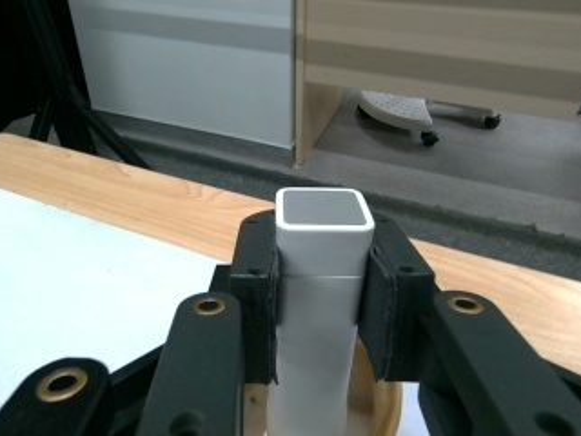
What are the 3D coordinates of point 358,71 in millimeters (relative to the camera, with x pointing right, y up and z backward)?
(209, 450, -1217)

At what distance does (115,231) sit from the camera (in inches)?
11.71

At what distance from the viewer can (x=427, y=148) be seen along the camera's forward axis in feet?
5.315

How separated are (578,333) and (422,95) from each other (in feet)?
3.459

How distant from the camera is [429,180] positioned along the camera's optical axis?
1448mm

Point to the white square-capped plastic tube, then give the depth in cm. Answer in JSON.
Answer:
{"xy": [324, 273], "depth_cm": 8.8}

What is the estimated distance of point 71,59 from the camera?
1.323m

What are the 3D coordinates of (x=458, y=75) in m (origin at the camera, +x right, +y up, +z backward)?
(0.472, 0.402, -1.117)

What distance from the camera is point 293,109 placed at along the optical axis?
136.4 cm

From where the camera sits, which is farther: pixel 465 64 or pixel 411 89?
pixel 411 89

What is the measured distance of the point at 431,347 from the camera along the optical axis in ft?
0.237

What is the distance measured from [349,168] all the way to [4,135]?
1198 millimetres

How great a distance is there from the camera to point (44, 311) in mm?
241

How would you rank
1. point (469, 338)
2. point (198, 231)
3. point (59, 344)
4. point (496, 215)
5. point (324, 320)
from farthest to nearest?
point (496, 215), point (198, 231), point (59, 344), point (324, 320), point (469, 338)

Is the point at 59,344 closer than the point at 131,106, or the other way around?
the point at 59,344

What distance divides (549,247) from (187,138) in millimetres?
1327

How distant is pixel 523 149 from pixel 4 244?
1.785 m

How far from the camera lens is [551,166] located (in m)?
1.524
